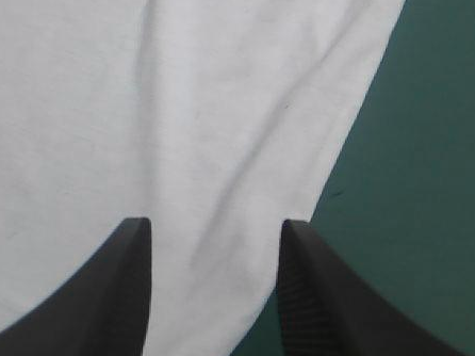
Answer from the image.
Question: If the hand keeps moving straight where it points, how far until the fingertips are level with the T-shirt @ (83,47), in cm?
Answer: 21.0 cm

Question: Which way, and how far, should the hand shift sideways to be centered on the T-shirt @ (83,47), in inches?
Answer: Left: 3.1 in

